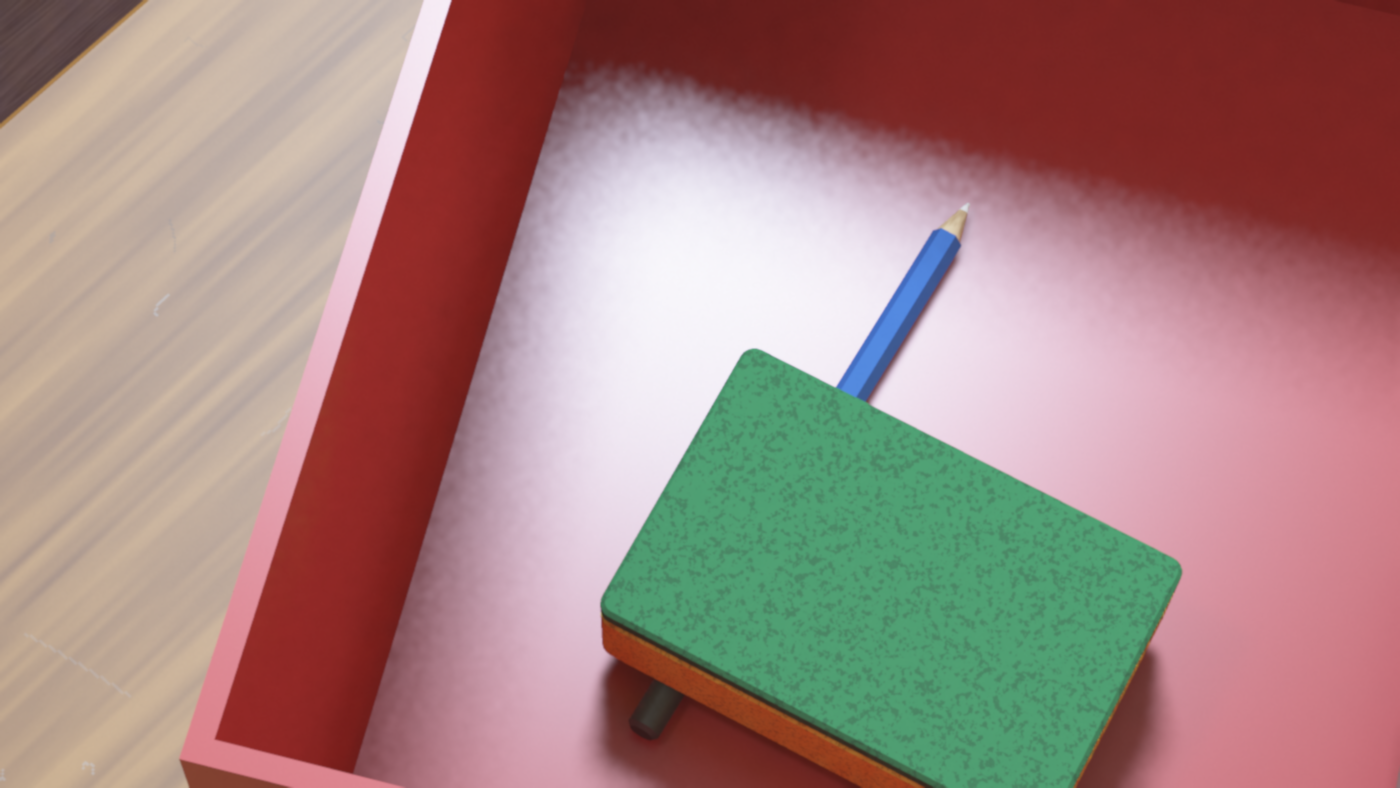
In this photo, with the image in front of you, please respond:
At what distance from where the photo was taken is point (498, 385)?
80.7cm

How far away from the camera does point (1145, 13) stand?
2.789 feet

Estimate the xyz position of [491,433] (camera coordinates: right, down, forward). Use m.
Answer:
(-0.047, 0.009, 0.802)

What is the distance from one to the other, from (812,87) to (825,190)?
0.027 metres

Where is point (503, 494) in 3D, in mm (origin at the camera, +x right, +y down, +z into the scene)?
(-44, 22, 797)

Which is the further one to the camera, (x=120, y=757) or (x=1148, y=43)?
(x=1148, y=43)

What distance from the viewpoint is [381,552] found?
73.4 cm

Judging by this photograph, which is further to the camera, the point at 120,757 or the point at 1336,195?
the point at 1336,195

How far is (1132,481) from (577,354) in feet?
0.421

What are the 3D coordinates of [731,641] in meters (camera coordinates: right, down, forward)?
(0.007, 0.051, 0.744)

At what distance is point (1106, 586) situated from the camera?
0.749 m

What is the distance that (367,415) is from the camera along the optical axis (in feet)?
2.214

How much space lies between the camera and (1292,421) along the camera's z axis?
0.809 meters

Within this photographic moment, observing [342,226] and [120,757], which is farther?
[342,226]

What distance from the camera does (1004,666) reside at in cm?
74.2

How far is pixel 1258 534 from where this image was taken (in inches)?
31.43

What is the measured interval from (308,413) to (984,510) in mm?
185

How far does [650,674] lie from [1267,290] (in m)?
0.173

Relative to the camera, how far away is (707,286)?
2.685ft

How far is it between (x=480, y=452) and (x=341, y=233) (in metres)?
0.065

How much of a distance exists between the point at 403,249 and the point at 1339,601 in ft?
0.799
